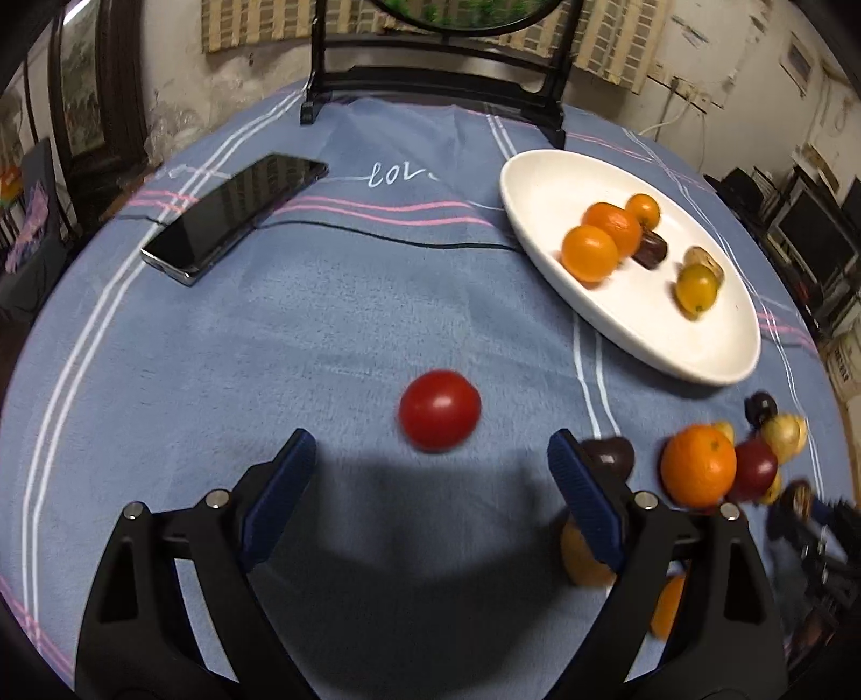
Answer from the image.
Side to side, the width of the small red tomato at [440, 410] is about 3.3cm.
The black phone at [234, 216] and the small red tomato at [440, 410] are 19.6cm apart.
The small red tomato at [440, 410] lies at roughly 11.9cm from the camera.
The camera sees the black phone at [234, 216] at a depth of 19.3cm.
